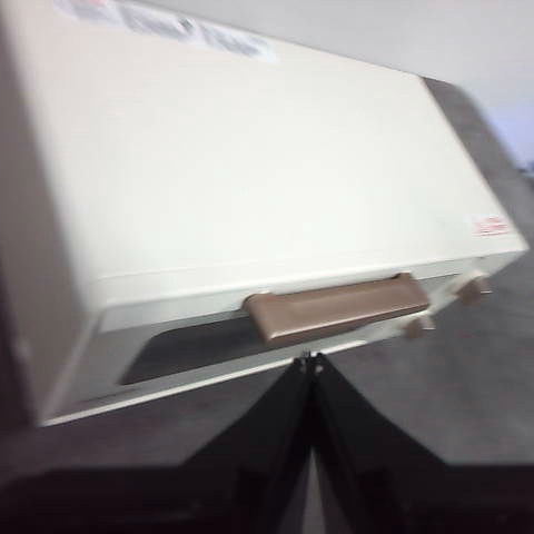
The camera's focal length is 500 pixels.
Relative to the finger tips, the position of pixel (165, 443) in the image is lower.
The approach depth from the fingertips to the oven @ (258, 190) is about 0.19m.
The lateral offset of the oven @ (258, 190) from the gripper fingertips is 0.03m to the left.
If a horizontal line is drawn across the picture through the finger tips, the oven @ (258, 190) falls above it.
